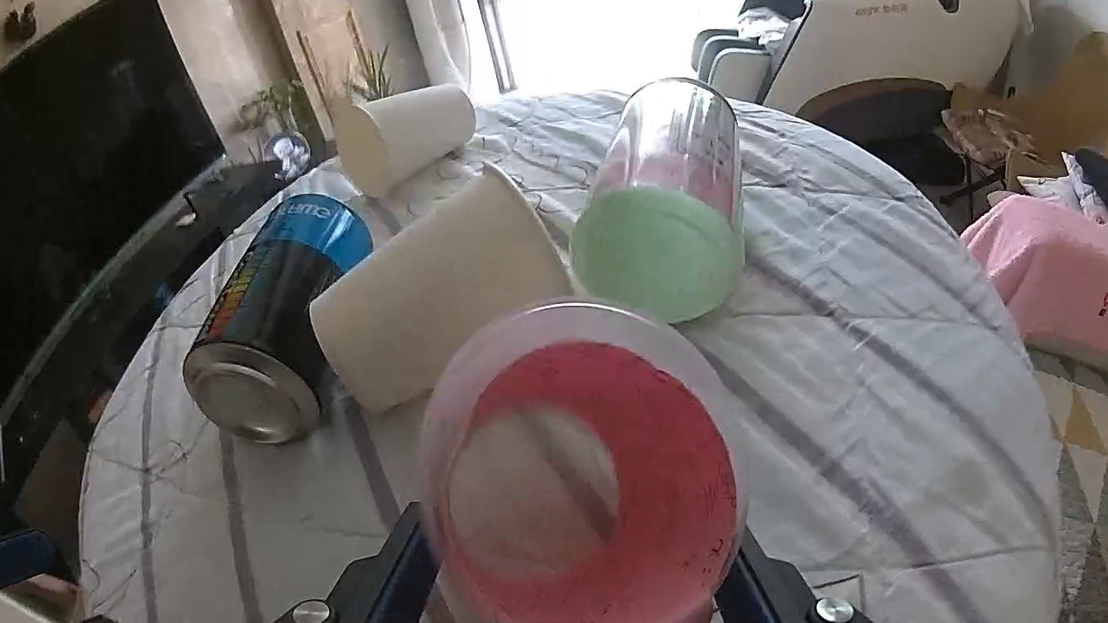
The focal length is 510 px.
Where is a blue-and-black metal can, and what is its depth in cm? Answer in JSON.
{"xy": [272, 325], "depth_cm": 16.9}
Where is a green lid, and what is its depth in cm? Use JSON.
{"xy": [665, 217], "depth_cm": 16.7}
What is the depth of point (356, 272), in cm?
17.4
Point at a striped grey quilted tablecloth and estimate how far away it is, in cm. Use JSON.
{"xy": [866, 398], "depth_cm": 16.5}
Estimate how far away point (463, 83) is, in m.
2.285
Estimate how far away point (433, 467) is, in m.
0.093
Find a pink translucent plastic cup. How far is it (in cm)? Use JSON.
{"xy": [583, 494], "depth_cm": 16.1}
